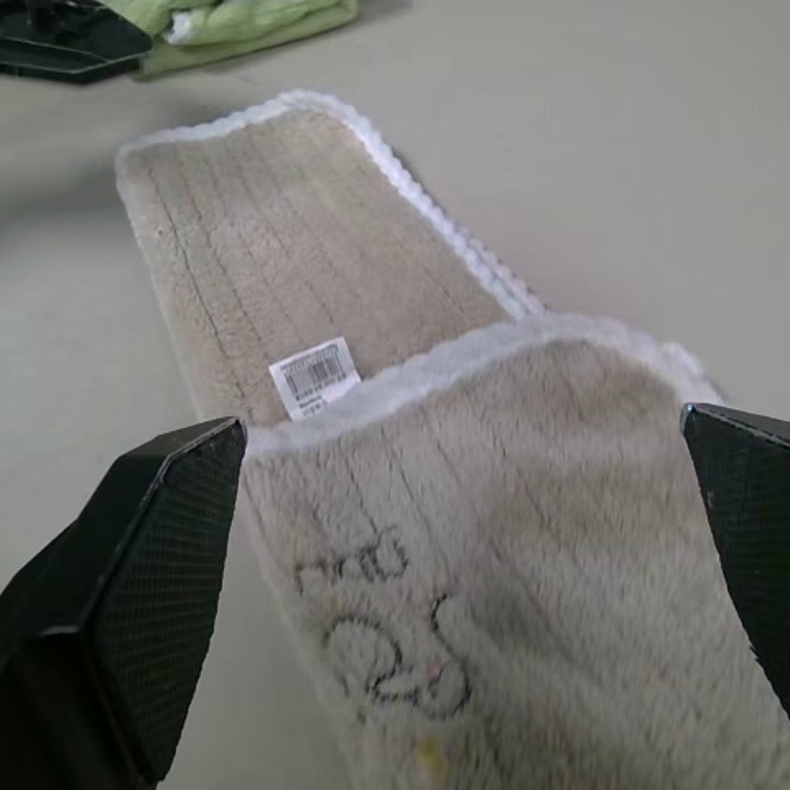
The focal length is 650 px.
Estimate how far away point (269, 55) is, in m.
0.363
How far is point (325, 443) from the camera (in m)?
0.177
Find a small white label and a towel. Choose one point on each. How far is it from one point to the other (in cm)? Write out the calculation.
Small white label: pixel (316, 377), depth ≈ 19.2 cm
Towel: pixel (195, 32), depth ≈ 34.5 cm
Difference in the image plane ≈ 20.8 cm
Depth difference = 34.5 - 19.2 = 15.3 cm
Total distance = √(difference in the image plane² + depth difference²) = √(20.8² + 15.3²) = 25.8 cm
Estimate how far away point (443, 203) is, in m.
0.257
